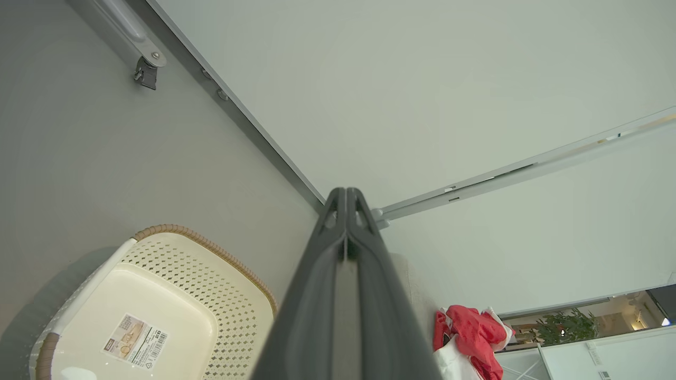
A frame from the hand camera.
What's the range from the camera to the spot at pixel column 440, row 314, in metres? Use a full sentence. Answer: The spot at pixel column 440, row 314 sits 0.625m from the camera.
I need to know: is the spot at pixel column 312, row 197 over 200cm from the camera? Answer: no
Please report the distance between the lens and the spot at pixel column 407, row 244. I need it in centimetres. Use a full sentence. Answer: The camera sees the spot at pixel column 407, row 244 at a depth of 105.3cm.
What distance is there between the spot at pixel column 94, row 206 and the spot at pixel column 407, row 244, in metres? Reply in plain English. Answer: Straight-line distance, the spot at pixel column 94, row 206 to the spot at pixel column 407, row 244: 0.962m.
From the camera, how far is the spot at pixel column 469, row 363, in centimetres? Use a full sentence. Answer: The spot at pixel column 469, row 363 lies at roughly 53.0cm from the camera.
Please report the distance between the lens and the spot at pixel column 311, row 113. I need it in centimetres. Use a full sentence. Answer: The z-distance from the camera to the spot at pixel column 311, row 113 is 70.7cm.
